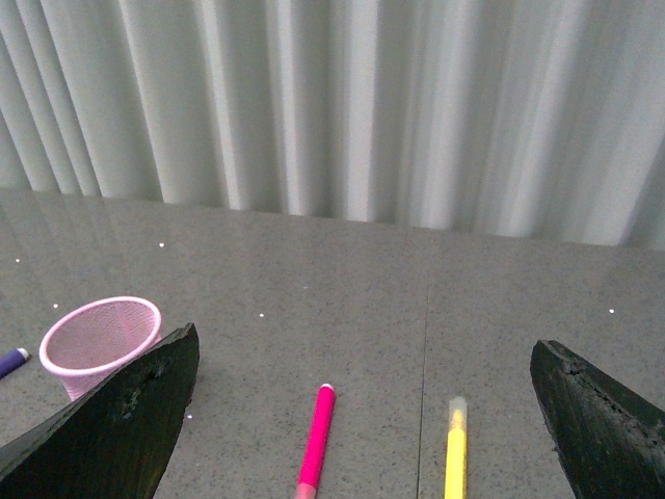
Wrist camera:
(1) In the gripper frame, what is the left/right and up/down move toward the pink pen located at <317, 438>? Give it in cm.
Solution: left: 2.1, down: 23.2
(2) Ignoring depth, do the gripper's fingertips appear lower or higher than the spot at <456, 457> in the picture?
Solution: Higher.
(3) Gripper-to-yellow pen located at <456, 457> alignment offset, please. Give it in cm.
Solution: right: 8.8, down: 22.8
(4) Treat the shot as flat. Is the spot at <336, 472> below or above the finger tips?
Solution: Below.
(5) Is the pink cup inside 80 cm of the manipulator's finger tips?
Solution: Yep.
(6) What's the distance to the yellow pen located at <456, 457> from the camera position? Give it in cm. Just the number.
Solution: 32.0
